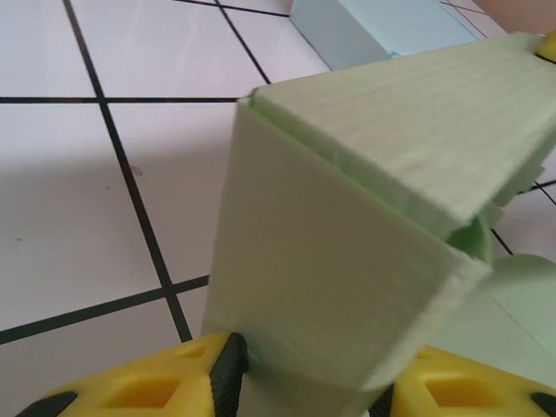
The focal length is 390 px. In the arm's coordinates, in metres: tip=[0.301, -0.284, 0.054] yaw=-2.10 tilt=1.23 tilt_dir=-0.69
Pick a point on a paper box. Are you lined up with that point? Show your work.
Paper box: pixel (378, 216)
Going straight down, the gripper lands at: (302, 351)
Offset right in the picture ≈ -0.014 m (measured parallel to the ground, though from here the point appears right of the landing spot)
Offset up in the picture ≈ -0.004 m
Picture right, in the arm's axes = (cos(yaw), sin(yaw)) = (cos(-2.10), sin(-2.10)) = (-0.505, -0.863)
Picture up, in the arm's axes = (-sin(yaw), cos(yaw)) = (0.863, -0.505)
Move = offset right × picture right + offset up × picture up = -0.014 × (-0.505, -0.863) + (-0.004) × (0.863, -0.505) = (0.004, 0.014) m
Goal = tip + move = (0.301, -0.284) + (0.004, 0.014) = (0.305, -0.270) m
Distance to move = √(0.004² + 0.014²) = 0.015 m
Lined up (within 0.02 m)? 0.015 < 0.02, so yes
